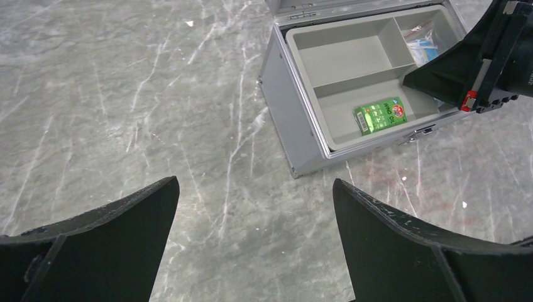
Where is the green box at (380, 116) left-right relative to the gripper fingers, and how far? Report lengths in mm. 136 mm right
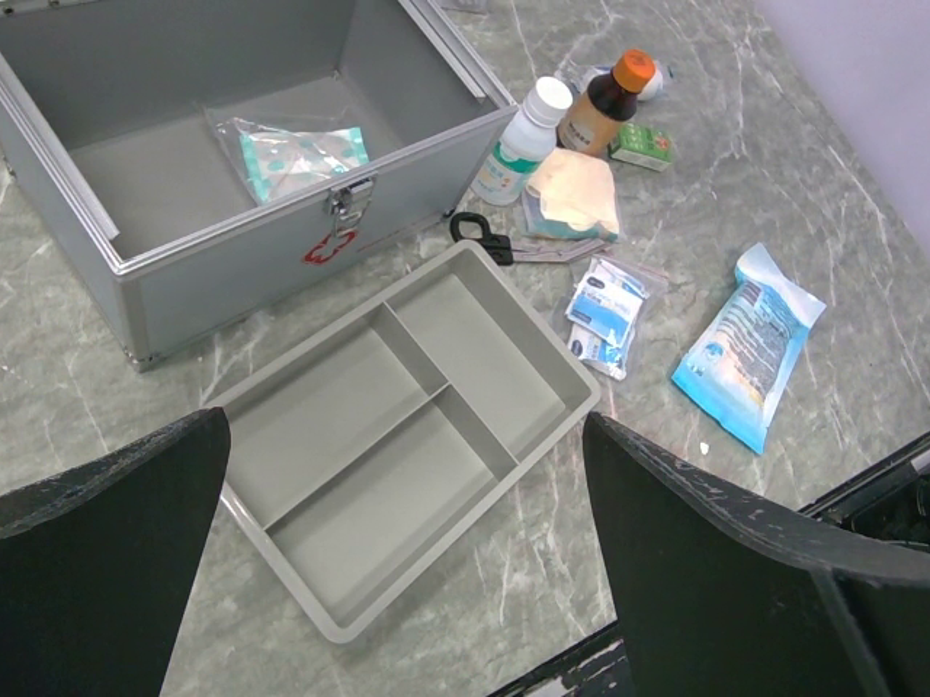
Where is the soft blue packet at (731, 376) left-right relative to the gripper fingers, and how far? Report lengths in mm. 248 mm right
